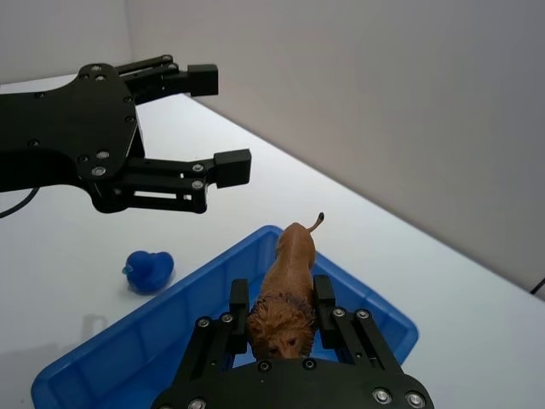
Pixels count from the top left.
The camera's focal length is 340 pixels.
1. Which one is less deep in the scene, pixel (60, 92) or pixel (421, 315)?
pixel (60, 92)
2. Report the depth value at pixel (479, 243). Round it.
about 46cm
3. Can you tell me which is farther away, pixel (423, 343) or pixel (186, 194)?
pixel (423, 343)
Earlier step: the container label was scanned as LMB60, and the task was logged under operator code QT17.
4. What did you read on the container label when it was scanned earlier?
LMB60
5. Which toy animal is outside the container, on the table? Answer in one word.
Duck
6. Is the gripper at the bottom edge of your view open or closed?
Its fingers are apart, with one on each side of the toy lion.
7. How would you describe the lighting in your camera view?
Fairly even, with soft shadows
